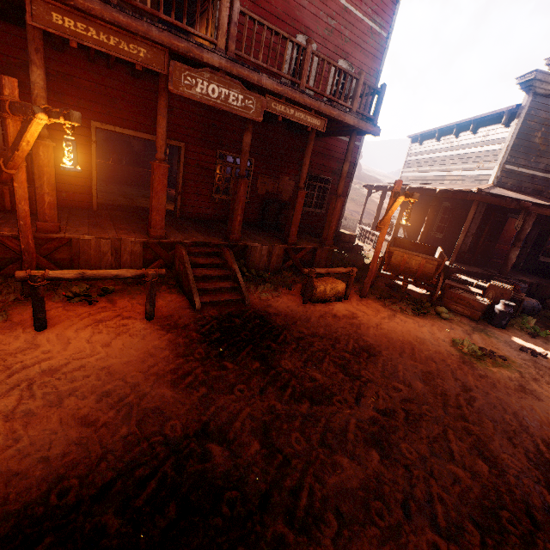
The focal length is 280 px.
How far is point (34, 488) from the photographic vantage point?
2.28 meters

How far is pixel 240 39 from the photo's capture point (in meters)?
8.33

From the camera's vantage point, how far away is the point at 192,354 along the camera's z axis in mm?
4289

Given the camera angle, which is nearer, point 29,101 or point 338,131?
point 29,101

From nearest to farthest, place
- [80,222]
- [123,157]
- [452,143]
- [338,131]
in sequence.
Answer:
[80,222]
[338,131]
[452,143]
[123,157]

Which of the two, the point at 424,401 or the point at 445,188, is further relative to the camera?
the point at 445,188

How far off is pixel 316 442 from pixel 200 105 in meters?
9.25

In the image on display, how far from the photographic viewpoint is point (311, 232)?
508 inches

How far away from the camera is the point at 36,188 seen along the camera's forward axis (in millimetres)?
5020

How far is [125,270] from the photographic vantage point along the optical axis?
15.0ft

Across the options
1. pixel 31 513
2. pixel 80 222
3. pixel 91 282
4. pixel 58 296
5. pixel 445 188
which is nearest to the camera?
pixel 31 513

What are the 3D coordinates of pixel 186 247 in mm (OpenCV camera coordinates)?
(-2176, -683, 6727)

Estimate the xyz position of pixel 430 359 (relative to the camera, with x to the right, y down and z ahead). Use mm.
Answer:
(3124, 1705, 5539)

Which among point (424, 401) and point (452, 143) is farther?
point (452, 143)

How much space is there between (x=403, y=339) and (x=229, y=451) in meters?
4.68

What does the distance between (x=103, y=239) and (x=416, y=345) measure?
277 inches

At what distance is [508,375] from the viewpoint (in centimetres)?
552

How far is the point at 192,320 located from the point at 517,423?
5.57 meters

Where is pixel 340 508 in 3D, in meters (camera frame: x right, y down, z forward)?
(0.62, 2.20, 2.59)

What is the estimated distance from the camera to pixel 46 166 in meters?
4.98

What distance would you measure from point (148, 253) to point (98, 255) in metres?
1.05

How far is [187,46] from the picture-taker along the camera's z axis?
5.05 meters

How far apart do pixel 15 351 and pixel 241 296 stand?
149 inches
